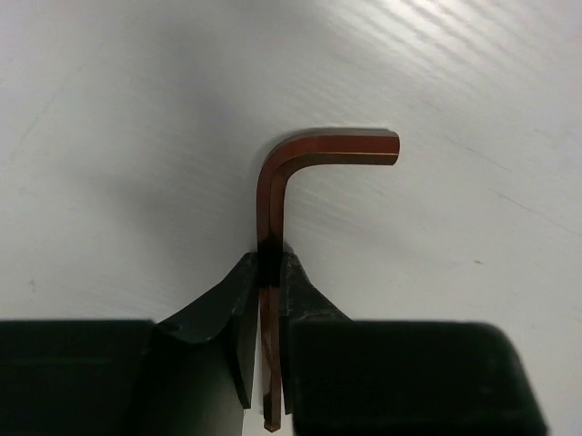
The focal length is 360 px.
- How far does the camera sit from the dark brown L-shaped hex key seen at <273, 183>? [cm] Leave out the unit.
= 12.6
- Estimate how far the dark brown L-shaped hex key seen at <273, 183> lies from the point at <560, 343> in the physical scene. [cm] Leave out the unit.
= 17.3
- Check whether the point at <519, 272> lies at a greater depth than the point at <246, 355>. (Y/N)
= Y.
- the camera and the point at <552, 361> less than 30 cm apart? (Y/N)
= Y.
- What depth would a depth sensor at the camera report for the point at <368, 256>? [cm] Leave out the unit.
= 14.8
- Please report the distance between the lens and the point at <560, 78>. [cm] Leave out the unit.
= 11.3
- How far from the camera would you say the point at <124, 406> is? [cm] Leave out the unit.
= 3.1
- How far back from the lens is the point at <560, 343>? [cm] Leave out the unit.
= 18.1
